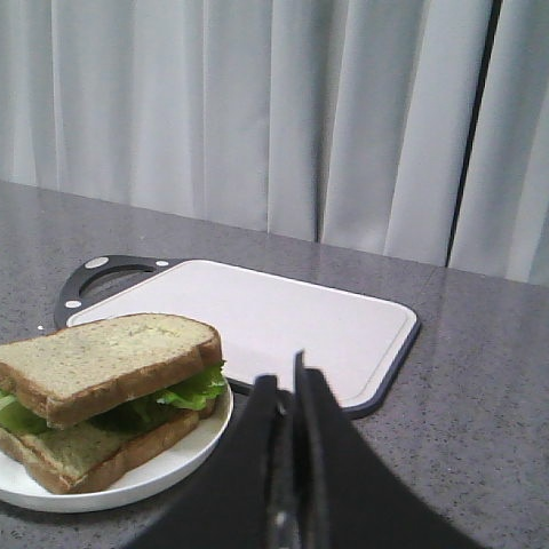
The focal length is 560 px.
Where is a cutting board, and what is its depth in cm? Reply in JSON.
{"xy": [269, 317], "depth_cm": 58.4}
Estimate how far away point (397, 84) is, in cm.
77.0
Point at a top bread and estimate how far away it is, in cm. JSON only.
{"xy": [69, 374], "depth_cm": 34.0}
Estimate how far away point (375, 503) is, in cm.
6.9
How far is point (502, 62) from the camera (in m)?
0.686
